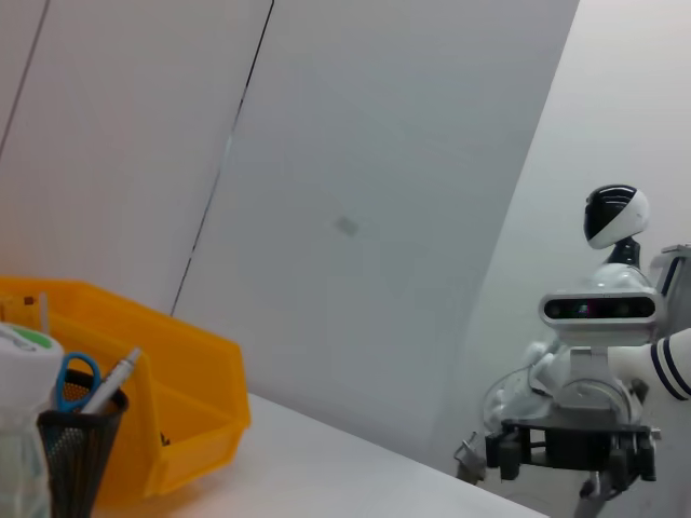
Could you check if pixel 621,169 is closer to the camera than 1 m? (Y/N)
N
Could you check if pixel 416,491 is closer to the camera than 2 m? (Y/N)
Y
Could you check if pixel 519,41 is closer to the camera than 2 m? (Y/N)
Y
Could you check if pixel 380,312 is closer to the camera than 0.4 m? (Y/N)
N
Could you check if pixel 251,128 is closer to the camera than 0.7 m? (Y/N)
N
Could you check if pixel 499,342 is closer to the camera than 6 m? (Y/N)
Y
